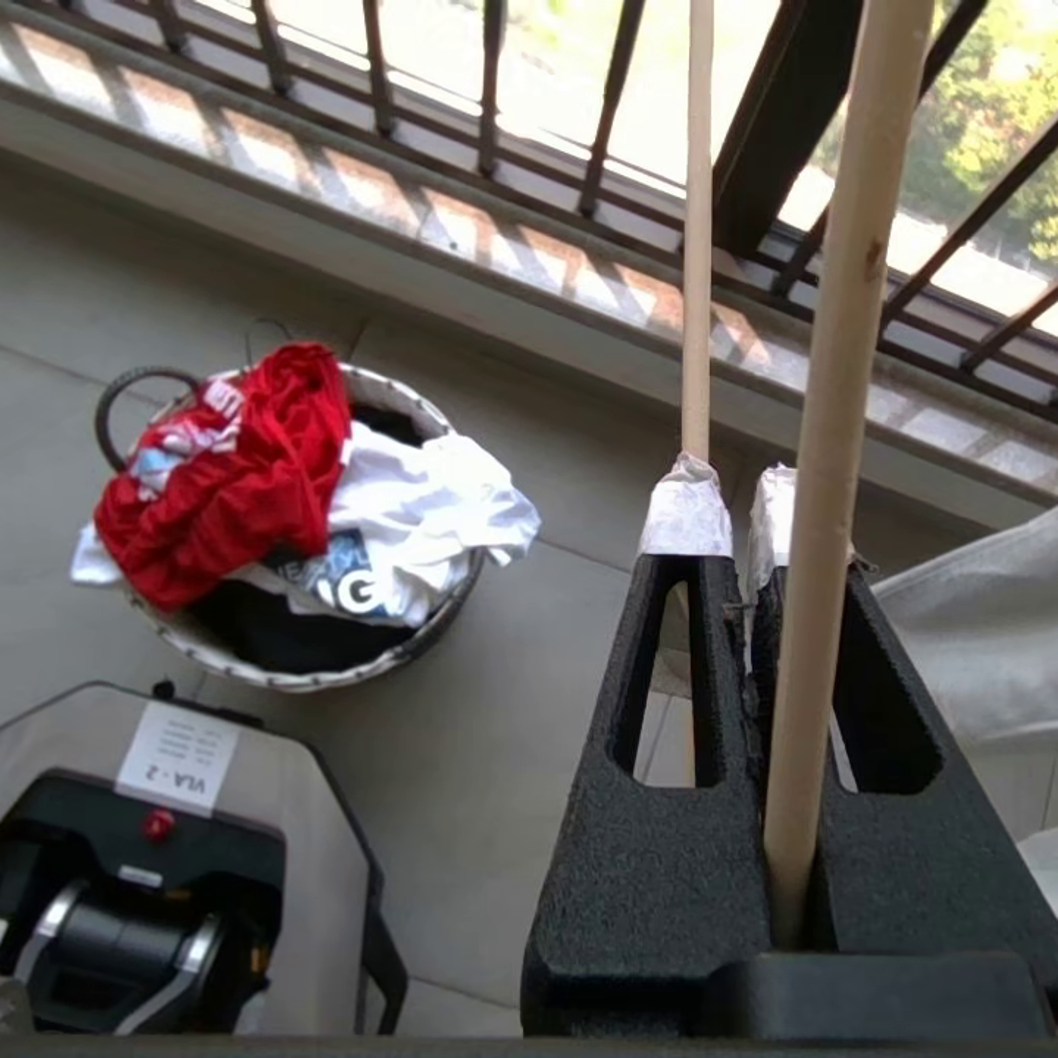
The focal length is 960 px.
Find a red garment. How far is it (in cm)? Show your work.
Location: (199, 516)
Opposite edges: (106, 547), (348, 426)
Span in the image = sqrt((348 - 106)^2 + (547 - 426)^2) = 271 px
True span ≈ 25.4 cm
Depth = focal length * true span / span in the image = 960 * 25.4 / 271 = 90.0 cm
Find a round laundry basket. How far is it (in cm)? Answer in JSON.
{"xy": [375, 391], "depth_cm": 104.3}
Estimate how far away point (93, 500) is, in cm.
127.7
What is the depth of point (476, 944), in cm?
126.2
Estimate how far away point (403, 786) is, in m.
1.268
